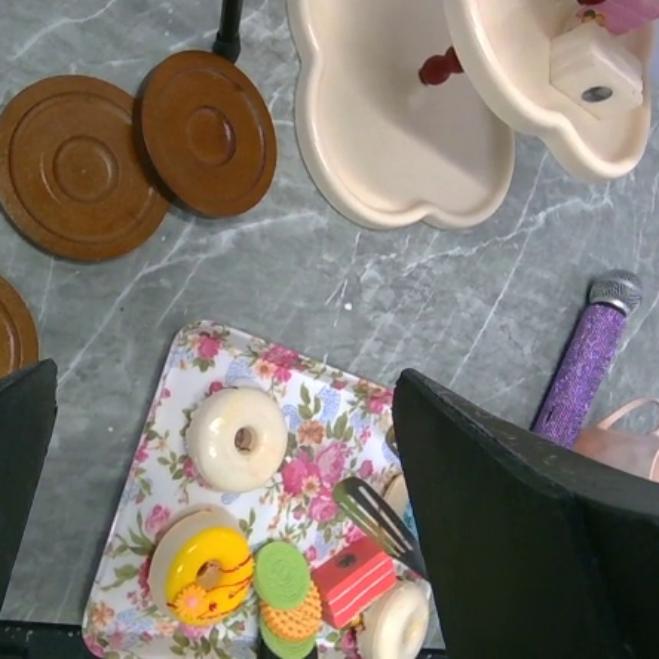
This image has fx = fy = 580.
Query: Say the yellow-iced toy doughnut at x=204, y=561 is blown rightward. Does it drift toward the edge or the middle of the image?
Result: the middle
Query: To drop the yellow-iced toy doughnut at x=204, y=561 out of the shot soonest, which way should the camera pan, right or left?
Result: right
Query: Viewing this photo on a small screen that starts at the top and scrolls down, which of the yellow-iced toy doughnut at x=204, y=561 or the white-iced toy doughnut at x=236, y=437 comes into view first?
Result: the white-iced toy doughnut
